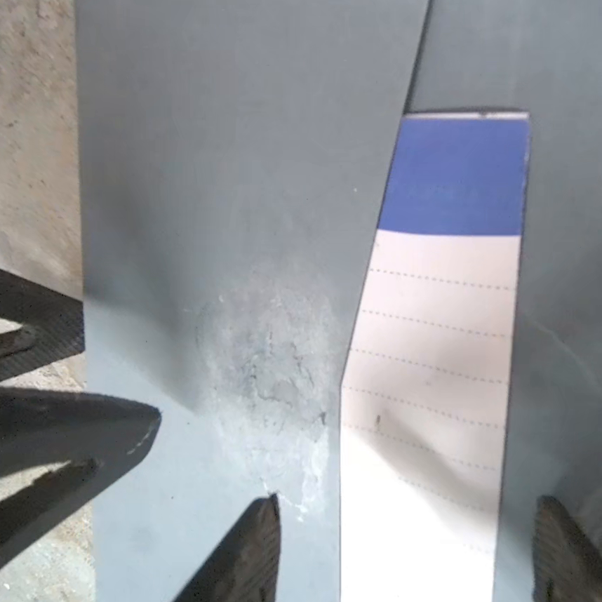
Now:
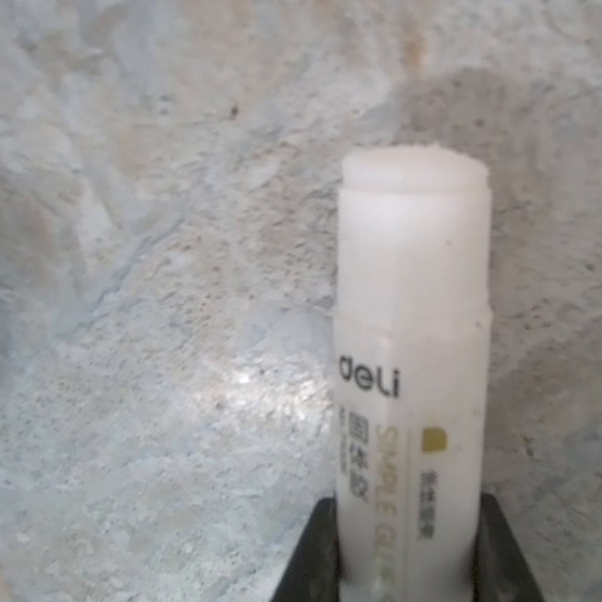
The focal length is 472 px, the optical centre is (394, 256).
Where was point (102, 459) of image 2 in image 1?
out of view
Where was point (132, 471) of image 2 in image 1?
out of view
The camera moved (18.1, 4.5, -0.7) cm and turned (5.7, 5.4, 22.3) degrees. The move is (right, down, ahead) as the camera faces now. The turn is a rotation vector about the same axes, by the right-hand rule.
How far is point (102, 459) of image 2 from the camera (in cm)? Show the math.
Match in image 1: out of view, so can't triangulate
Depth ≈ 11.0 cm
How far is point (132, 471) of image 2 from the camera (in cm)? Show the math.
Match in image 1: out of view, so can't triangulate
Depth ≈ 11.0 cm
